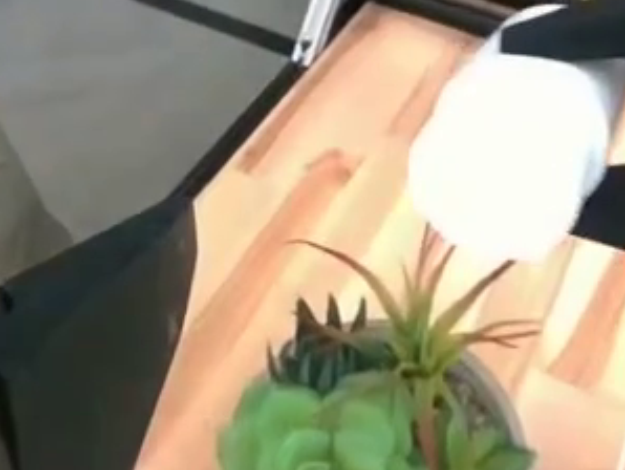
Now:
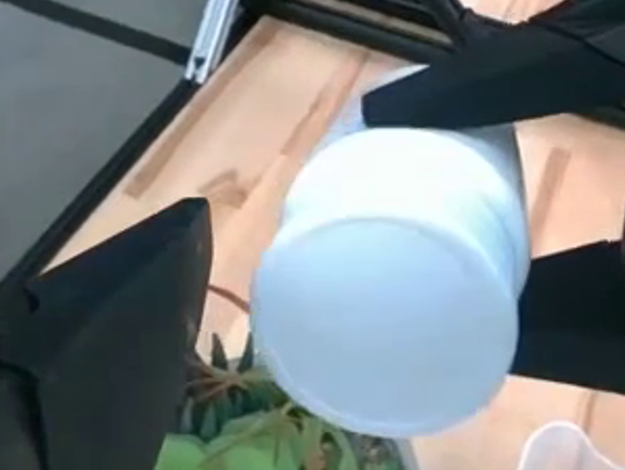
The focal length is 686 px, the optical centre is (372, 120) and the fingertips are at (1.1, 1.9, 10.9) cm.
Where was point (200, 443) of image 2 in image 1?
[316, 395]
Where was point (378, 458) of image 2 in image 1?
[485, 424]
